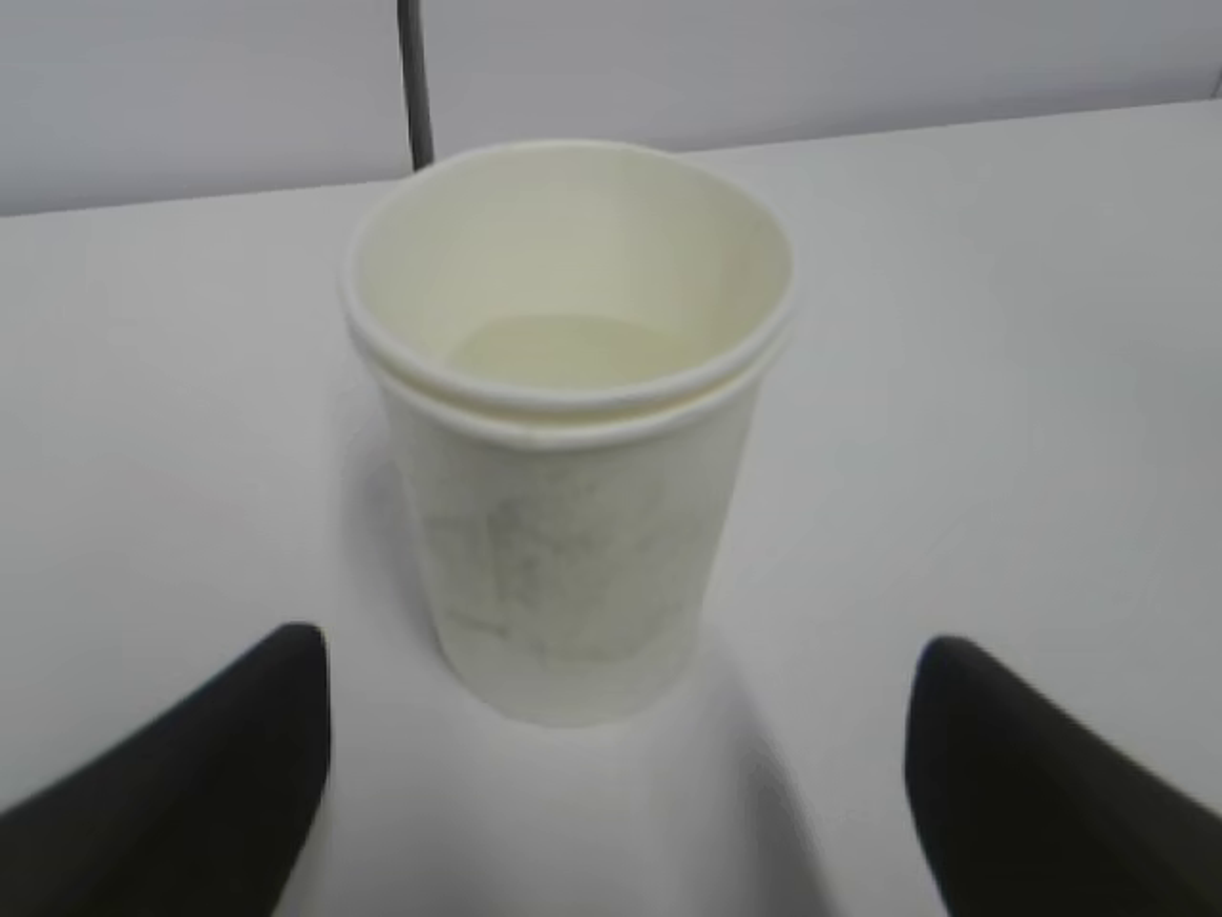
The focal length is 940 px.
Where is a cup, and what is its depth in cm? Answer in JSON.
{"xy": [592, 405], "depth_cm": 11.2}
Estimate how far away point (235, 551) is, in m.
0.198
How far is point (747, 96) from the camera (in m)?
0.373
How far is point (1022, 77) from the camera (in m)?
0.411
